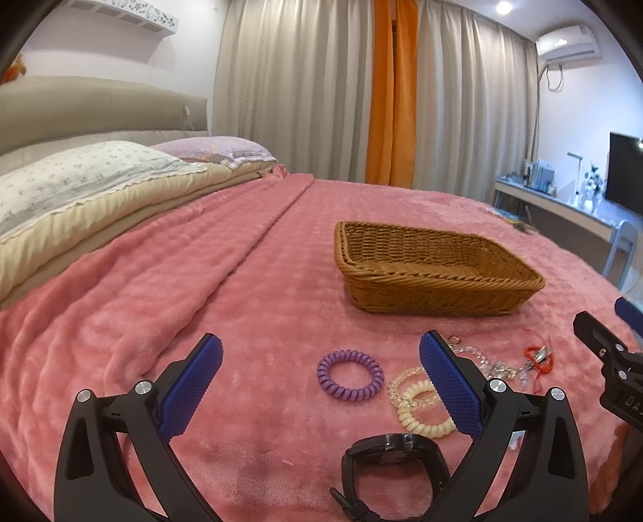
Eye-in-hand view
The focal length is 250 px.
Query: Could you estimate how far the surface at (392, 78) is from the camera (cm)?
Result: ~154.4 cm
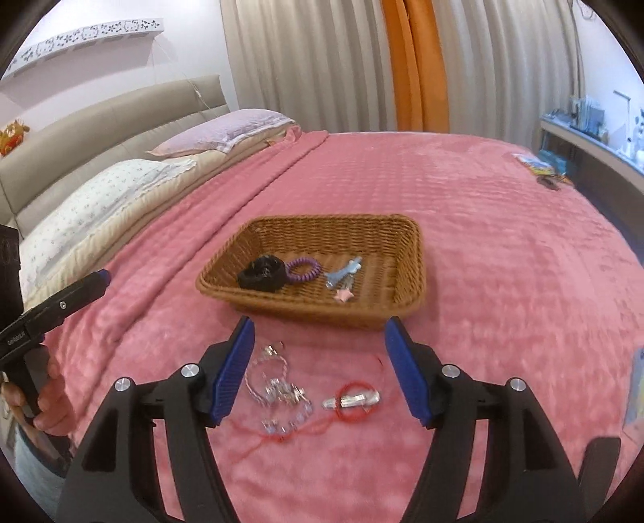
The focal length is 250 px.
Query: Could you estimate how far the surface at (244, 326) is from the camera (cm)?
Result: ~10.7 cm
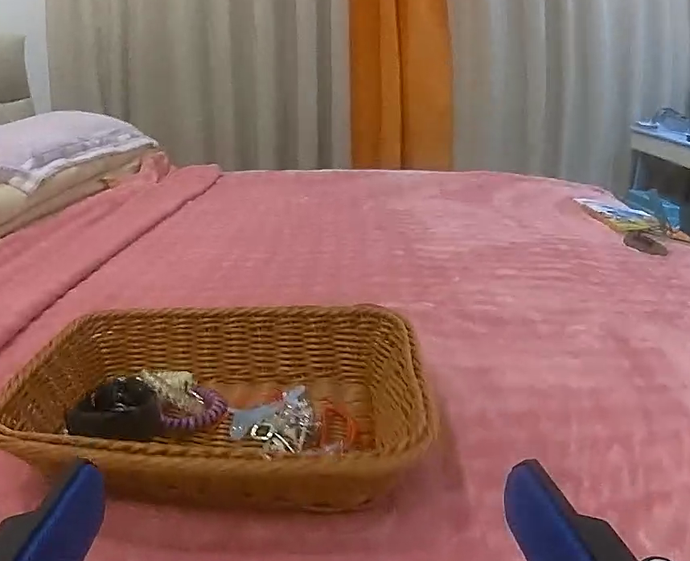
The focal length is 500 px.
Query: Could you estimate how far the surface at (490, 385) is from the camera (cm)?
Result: ~39.3 cm
